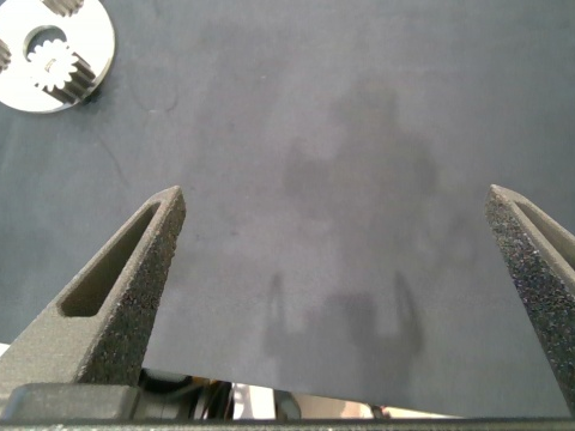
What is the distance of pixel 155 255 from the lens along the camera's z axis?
0.10 metres

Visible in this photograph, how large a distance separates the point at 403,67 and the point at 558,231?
29.3 centimetres

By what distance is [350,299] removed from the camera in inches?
12.94

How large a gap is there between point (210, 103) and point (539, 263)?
0.33m

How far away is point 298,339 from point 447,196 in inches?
6.95

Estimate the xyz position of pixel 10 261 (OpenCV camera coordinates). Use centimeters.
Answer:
(-26.0, 4.3, 37.0)

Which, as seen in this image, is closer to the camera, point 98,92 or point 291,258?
point 291,258

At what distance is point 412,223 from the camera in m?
0.33

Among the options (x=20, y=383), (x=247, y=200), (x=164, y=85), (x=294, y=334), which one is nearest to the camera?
(x=20, y=383)

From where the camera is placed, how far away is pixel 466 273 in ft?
1.05

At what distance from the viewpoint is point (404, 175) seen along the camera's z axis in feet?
1.11

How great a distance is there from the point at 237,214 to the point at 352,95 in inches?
5.97

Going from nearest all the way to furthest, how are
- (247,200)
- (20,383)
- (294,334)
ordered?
(20,383) → (294,334) → (247,200)

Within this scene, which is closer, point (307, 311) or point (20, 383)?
point (20, 383)

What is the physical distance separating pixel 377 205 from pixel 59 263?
0.972 feet

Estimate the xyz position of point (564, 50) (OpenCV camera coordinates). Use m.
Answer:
(0.248, -0.148, 0.338)

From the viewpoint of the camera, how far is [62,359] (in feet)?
0.23

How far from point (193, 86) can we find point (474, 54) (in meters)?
0.26

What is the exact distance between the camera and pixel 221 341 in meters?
0.34

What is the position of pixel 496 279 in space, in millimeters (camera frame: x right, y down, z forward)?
(174, 53, 317)

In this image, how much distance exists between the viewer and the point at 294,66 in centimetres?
36.6

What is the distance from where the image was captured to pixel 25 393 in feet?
0.20
